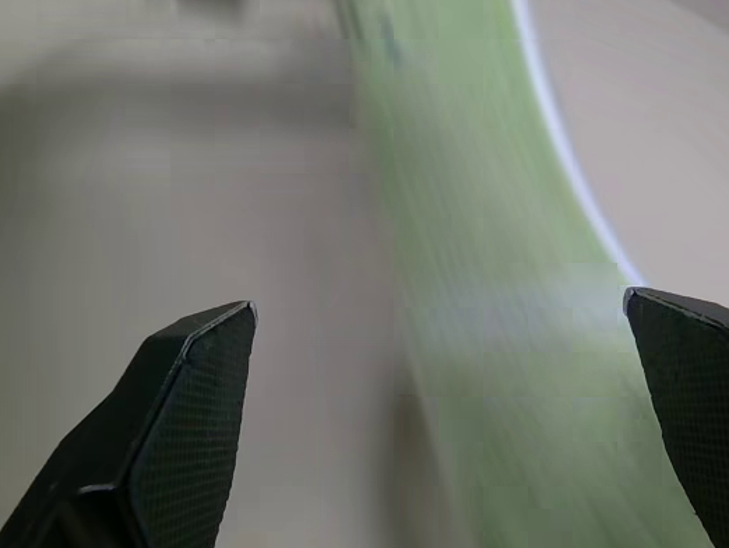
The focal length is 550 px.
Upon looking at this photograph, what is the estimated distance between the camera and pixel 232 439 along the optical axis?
0.089 m

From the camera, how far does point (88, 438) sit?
0.062 m

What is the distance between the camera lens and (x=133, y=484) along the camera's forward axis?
0.193ft

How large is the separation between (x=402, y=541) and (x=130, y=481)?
104mm

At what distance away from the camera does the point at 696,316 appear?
0.257 feet

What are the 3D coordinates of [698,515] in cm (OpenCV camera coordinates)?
(5.0, 3.6, 7.9)

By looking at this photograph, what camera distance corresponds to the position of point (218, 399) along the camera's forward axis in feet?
0.273

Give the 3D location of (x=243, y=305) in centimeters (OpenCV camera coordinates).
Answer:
(-2.1, 0.6, 9.9)

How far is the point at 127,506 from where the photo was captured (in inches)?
2.28

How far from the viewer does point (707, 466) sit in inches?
2.95

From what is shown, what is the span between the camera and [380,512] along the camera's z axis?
0.485 ft

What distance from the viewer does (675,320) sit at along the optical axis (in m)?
0.084

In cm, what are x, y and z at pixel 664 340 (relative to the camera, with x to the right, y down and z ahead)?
(4.9, 1.1, 8.7)
